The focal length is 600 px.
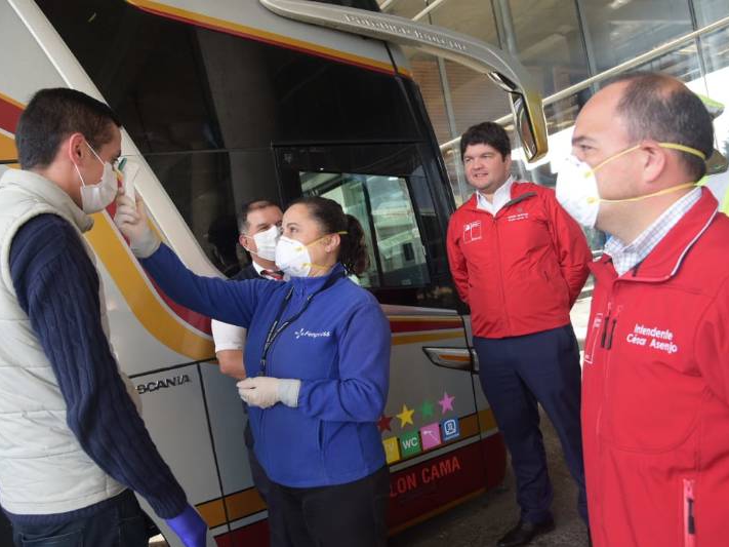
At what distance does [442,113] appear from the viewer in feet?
38.4

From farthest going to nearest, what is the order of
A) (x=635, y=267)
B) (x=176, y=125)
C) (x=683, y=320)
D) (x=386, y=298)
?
(x=386, y=298), (x=176, y=125), (x=635, y=267), (x=683, y=320)

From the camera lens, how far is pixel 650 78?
4.09 ft

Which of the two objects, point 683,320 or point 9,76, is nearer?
point 683,320

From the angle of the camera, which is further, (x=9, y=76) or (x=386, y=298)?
(x=386, y=298)

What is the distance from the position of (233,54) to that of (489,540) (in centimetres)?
278

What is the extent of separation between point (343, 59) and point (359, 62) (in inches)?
3.6

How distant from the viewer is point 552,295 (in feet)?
9.47

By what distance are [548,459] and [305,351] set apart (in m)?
3.03

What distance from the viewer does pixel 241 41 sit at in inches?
104

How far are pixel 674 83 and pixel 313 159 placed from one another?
70.6 inches

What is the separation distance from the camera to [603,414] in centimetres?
127

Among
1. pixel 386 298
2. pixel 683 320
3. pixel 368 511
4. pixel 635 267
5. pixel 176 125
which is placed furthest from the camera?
pixel 386 298

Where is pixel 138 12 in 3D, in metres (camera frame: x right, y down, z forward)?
(-0.91, -1.05, 2.44)

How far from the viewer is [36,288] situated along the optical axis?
1.26m

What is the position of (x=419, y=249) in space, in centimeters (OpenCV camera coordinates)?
(30, -13, 319)

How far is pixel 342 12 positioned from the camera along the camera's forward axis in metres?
2.90

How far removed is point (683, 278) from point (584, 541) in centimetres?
243

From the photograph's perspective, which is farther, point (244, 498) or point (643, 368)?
point (244, 498)

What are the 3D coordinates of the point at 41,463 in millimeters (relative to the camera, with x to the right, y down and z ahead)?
(-706, 415, 1330)

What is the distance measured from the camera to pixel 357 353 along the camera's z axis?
1906 millimetres

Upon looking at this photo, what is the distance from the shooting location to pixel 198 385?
7.83ft

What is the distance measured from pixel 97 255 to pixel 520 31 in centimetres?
954
